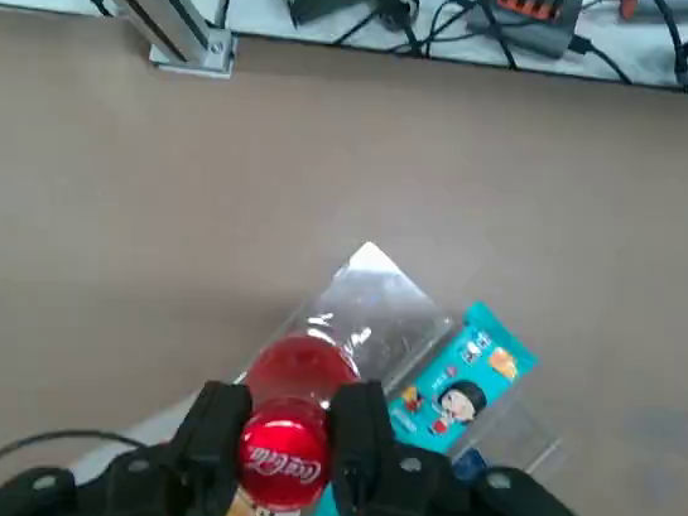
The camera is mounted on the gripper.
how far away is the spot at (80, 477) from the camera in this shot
Around 47.9 centimetres.
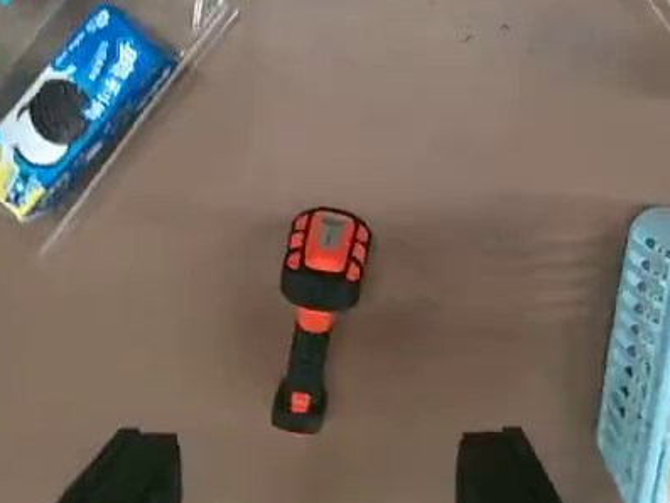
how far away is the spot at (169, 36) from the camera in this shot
Around 57.9 centimetres.
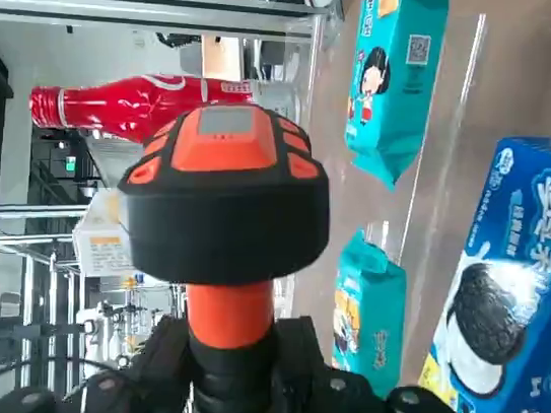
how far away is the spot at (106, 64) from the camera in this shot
Around 527.8 centimetres.
